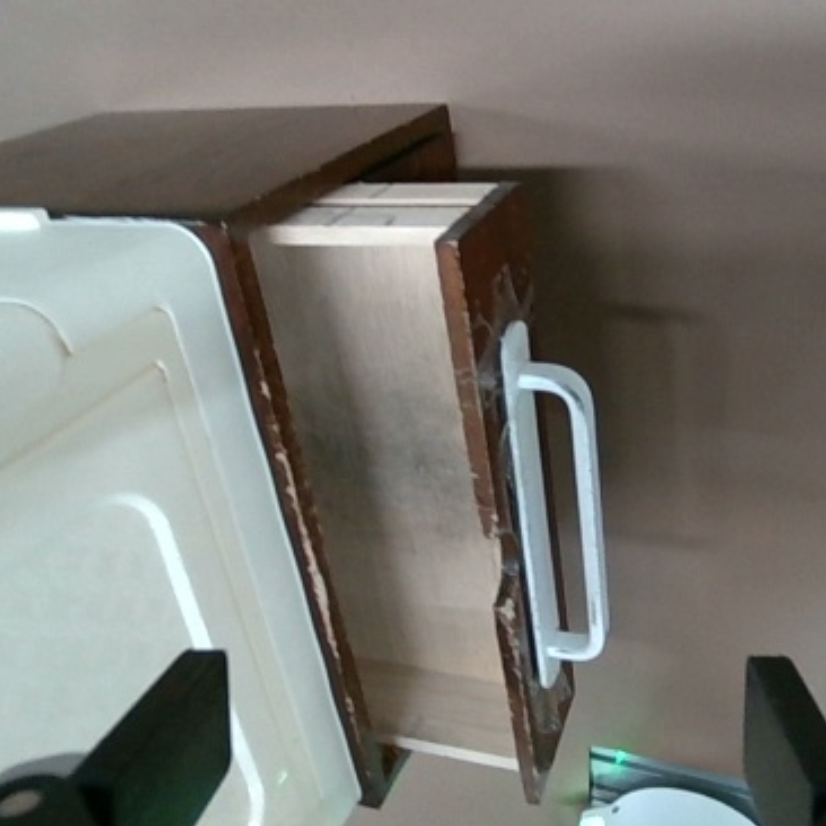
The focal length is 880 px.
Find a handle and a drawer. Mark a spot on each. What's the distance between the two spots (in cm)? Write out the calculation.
Handle: at (529, 378), depth ≈ 38.7 cm
Drawer: at (393, 285), depth ≈ 36.3 cm
Gap across the image ≈ 6.8 cm
Depth gap = 38.7 − 36.3 = 2.4 cm
Straight-line distance = √(gap across the image² + depth gap²) = √(6.8² + 2.4²) = 7.2 cm
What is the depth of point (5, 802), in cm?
10.0
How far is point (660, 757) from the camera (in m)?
0.730
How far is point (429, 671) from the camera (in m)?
0.492
